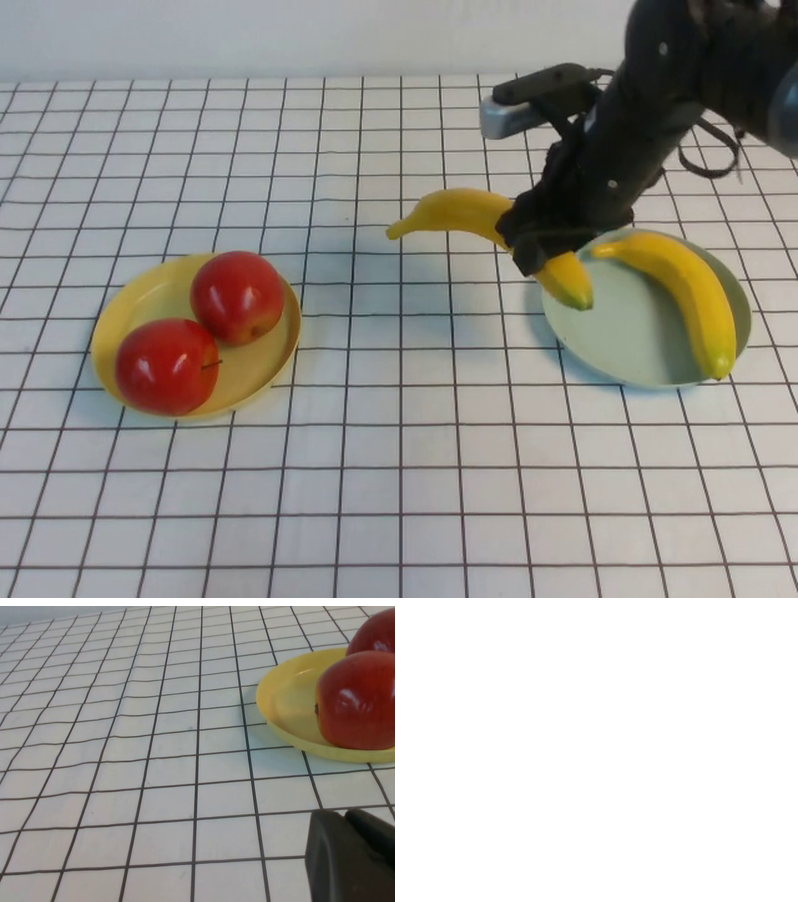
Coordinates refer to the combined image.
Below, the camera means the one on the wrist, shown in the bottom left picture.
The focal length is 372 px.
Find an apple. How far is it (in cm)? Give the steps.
Position in the image: (358, 698)
Edge pixels: (355, 653), (355, 749)
Apparent size = 749 - 653 = 96 px
Real size ≈ 7.4 cm
Distance = focal length * real size / apparent size = 372 * 7.4 / 96 = 28.7 cm
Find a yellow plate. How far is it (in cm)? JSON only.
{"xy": [287, 705], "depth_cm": 38.7}
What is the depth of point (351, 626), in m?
0.51
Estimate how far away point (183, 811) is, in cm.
29.9
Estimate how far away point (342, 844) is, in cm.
8.9
